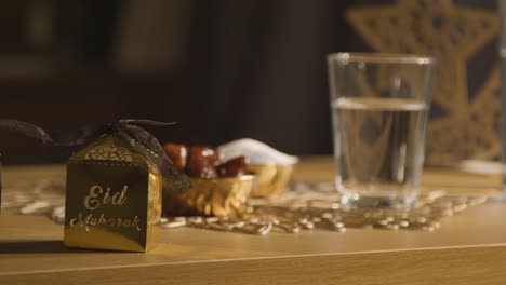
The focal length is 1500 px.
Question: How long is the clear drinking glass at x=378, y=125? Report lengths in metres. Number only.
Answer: 0.118

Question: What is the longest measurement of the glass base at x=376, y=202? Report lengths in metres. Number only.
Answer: 0.055

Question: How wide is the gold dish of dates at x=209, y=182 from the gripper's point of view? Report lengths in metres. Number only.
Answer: 0.066

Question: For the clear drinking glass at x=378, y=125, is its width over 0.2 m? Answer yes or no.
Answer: no

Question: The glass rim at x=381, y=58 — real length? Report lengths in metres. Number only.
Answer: 0.084

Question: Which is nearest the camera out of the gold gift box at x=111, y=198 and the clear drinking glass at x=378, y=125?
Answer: gold gift box

